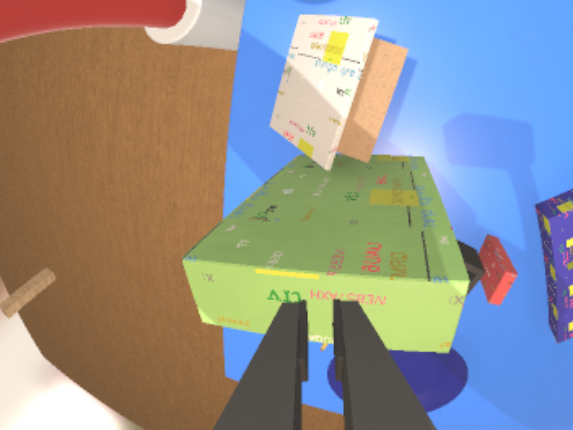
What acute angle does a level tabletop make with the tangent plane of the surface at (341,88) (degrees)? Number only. 44
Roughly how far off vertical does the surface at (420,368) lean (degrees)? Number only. 90
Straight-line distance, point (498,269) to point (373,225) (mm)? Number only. 188
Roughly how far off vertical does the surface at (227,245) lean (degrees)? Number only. 0
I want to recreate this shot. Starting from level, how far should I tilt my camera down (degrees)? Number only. 59
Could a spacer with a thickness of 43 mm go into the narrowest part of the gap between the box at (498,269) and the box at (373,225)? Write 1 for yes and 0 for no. 1
